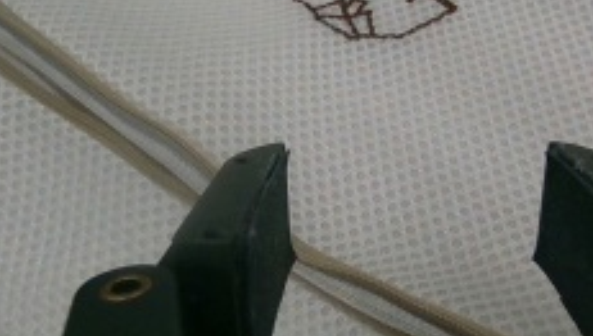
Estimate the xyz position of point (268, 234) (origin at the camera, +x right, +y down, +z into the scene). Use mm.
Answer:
(-4, 10, 87)

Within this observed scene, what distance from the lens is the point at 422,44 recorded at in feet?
0.580

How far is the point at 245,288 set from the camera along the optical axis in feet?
0.245

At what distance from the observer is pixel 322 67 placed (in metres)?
0.182

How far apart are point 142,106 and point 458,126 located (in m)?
0.093

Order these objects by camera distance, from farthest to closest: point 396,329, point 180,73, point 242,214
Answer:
point 180,73 > point 396,329 > point 242,214

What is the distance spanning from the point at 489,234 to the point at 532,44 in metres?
0.065

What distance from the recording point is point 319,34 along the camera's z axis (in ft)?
0.618

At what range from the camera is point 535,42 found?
0.543ft

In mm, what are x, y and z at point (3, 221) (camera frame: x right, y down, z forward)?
(-82, 15, 173)

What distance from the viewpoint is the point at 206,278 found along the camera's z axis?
0.074m

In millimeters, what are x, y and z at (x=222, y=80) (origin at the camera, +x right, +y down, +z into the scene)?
(-23, -28, 185)

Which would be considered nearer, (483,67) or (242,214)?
(242,214)

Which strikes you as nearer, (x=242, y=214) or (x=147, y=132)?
(x=242, y=214)

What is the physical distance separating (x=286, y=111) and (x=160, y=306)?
0.115m

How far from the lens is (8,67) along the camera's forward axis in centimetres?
18.3

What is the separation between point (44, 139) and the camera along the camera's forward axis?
0.176 meters

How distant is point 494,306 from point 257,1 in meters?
0.131

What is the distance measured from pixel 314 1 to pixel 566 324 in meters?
0.132

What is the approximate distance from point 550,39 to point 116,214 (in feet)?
0.457

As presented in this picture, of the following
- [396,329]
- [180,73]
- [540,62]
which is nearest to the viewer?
[396,329]

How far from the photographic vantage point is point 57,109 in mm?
177
